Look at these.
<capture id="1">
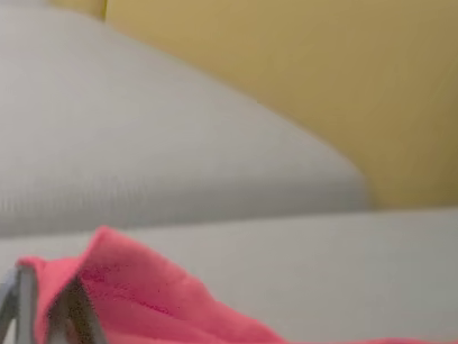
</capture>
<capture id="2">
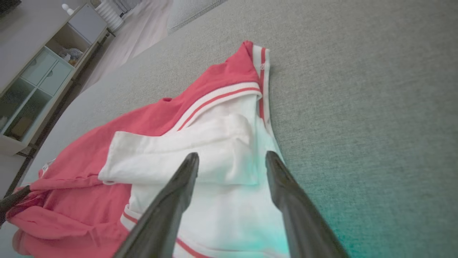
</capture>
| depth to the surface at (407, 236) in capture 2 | 83 mm. |
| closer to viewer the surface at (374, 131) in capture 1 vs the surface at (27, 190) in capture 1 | The surface at (27, 190) in capture 1. |
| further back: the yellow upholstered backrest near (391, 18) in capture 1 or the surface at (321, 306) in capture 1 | The yellow upholstered backrest near (391, 18) in capture 1. |
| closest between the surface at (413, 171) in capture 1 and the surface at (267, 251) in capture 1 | The surface at (267, 251) in capture 1. |
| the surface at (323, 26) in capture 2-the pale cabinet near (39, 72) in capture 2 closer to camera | The surface at (323, 26) in capture 2. |
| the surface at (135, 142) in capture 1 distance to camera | 645 mm. |
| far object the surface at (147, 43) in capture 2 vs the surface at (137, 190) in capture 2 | The surface at (147, 43) in capture 2. |
